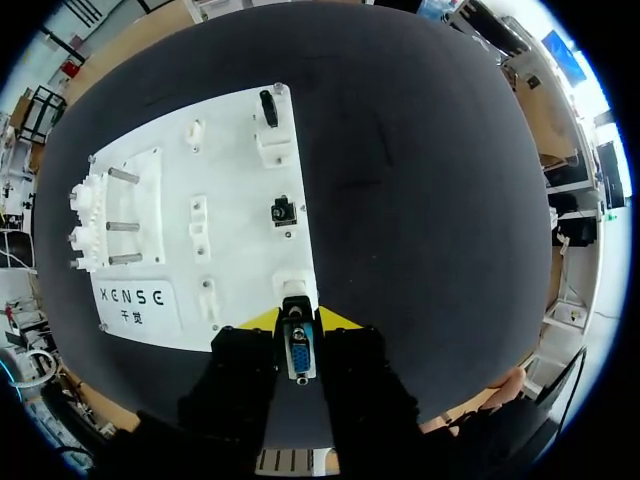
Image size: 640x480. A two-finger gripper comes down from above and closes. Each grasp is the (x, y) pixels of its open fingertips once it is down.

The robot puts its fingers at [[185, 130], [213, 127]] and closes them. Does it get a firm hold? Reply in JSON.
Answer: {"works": true}

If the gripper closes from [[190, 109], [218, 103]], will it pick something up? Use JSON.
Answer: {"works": false, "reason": "misses"}

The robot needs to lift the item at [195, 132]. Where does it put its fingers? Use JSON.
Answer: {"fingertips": [[183, 136], [212, 131]]}

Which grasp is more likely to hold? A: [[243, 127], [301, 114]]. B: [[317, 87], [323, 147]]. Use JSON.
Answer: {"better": "A", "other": "misses"}

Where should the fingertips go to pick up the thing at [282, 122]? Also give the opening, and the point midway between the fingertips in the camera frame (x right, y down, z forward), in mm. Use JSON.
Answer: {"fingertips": [[242, 136], [303, 109]], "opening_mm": 53, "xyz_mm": [-28, -88, 149]}

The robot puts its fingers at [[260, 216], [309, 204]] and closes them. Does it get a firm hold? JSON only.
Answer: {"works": true}

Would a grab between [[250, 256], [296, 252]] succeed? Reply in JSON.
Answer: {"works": false, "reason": "misses"}

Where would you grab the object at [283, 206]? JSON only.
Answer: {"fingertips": [[260, 220], [310, 208]]}

